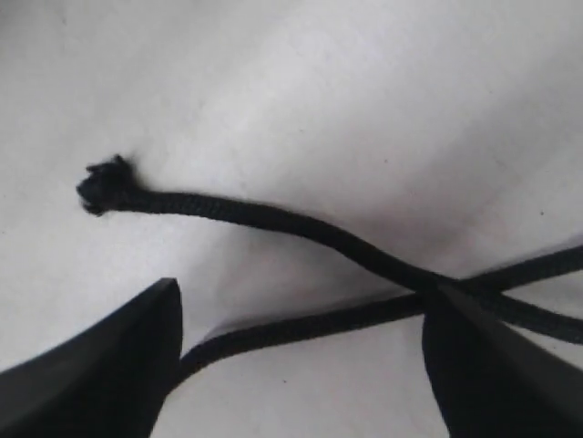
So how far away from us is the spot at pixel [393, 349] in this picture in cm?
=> 14.5 cm
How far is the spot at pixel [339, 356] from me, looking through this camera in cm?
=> 14.7 cm
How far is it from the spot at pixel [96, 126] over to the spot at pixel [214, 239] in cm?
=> 5.2 cm
